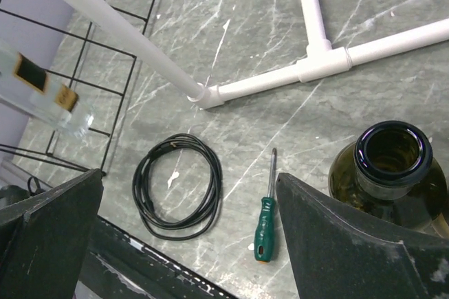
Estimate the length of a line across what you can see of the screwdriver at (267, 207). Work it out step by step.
Real size ≈ 15.9 cm
Edges: (261, 261), (274, 148)
Size in the image = √((274 − 261)² + (261 − 148)²) = 114 px
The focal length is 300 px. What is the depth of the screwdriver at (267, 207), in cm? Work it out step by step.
Distance from the camera = focal length × real size / size in the image = 300 × 15.9 / 114 = 41.8 cm
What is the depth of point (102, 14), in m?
0.30
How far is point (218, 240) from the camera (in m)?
0.45
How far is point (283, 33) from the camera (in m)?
0.49
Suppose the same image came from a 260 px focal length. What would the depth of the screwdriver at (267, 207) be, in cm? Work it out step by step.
Distance from the camera = focal length × real size / size in the image = 260 × 15.9 / 114 = 36.3 cm
